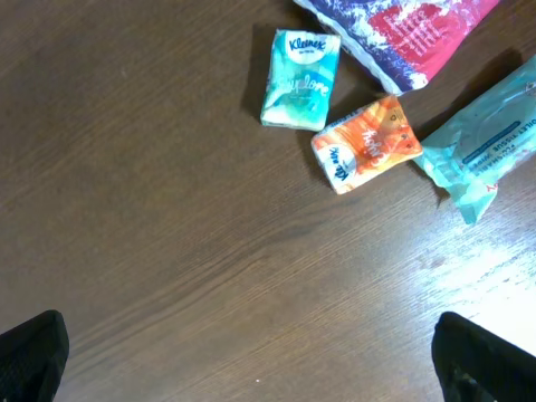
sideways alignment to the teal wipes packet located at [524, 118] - Right: 21 centimeters.
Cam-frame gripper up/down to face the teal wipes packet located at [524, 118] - Up.
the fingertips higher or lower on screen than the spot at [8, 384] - Higher.
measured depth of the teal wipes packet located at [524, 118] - 27 centimeters.
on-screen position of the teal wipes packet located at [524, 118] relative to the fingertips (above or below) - Above.
